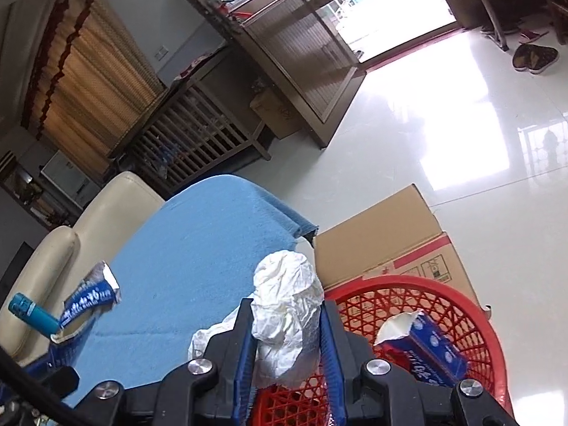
Operator: Okay, so there's the cardboard box at 386,237. Is the crumpled white paper wad closer to the camera than that, or farther?
Robot: closer
Operator: The crumpled white paper wad wider than 1 cm? Write 1 for yes and 0 for no.
Robot: 1
Operator: Consider the cardboard box at 386,237. Is the crumpled white paper wad to its right or its left in the image?
Robot: left
